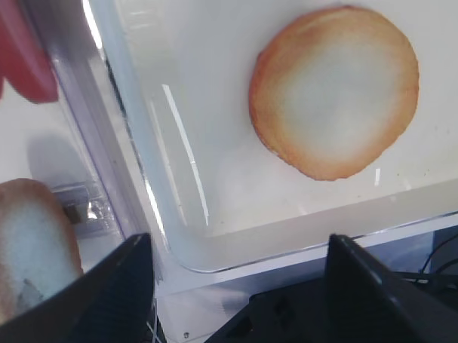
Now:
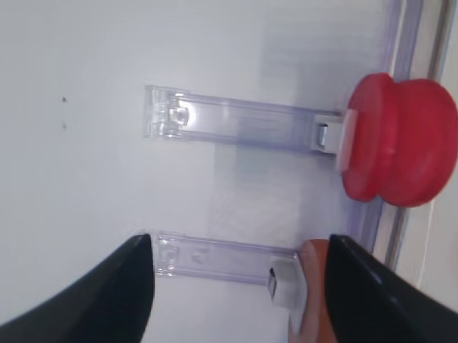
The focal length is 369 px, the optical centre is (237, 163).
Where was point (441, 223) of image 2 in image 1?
[204, 94]
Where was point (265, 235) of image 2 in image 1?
out of view
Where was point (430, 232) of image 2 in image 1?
[195, 111]
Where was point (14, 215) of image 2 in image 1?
out of view
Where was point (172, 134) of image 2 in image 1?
out of view
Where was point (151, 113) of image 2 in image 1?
out of view
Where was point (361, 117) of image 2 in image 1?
out of view
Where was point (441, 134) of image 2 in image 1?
out of view
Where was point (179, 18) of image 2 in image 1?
out of view
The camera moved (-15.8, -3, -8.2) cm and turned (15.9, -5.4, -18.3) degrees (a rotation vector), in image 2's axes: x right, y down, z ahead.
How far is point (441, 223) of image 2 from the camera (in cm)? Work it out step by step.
Match in image 1: (204, 94)
Lens distortion: small
With the camera's turn undone = (204, 94) rotated by (-15.9, 5.4, 18.3) degrees = (245, 194)
Disparity in x = 245 - 441 = -196 px
Pixels from centre = 245 - 237 = 8 px
Depth = (focal length · move right - pixels from centre · move ahead) / disparity = (369 · (-15.8) - 8 · (-8.2)) / (-196) = (-5830.2 - (-65.6)) / (-196) = -5764.6 / (-196) = 29.4 cm
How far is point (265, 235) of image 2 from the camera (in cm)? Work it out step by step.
Match in image 1: out of view, so can't triangulate
Estimated depth ≈ 30.2 cm
